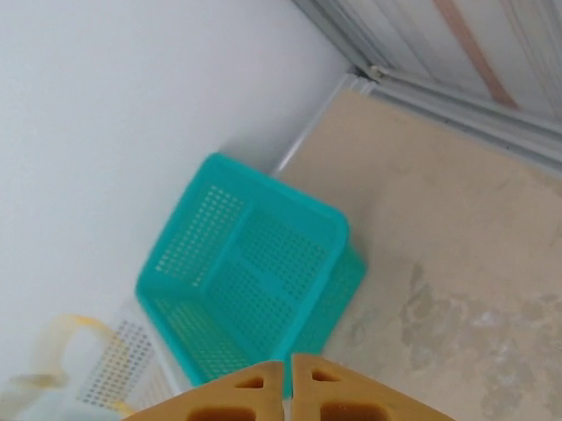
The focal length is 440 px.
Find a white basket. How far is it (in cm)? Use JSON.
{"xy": [137, 372], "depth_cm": 75.5}
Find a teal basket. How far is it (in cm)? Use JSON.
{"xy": [252, 273], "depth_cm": 67.3}
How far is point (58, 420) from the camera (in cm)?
71.2
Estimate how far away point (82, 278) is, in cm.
74.6
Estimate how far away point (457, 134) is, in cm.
52.6
